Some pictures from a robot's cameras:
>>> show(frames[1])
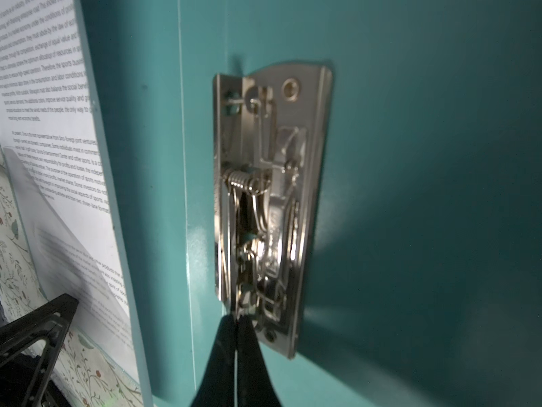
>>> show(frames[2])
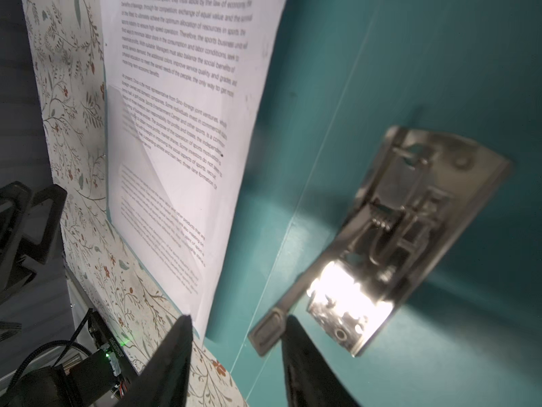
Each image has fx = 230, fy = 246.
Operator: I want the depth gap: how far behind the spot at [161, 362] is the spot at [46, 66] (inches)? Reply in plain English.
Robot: The spot at [46, 66] is 9.2in farther back.
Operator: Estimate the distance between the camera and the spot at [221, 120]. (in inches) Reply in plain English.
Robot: I'd say 5.4in.
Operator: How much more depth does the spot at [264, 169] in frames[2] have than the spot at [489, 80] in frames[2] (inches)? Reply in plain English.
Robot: The spot at [264, 169] in frames[2] is farther by 1.9in.
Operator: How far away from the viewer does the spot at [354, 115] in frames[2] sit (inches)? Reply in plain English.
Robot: Estimated at 3.9in.
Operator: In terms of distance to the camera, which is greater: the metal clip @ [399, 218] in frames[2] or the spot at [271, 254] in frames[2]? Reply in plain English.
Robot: The spot at [271, 254] in frames[2] is further away.
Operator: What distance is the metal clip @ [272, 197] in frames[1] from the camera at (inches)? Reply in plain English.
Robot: It's roughly 3.1in from the lens.
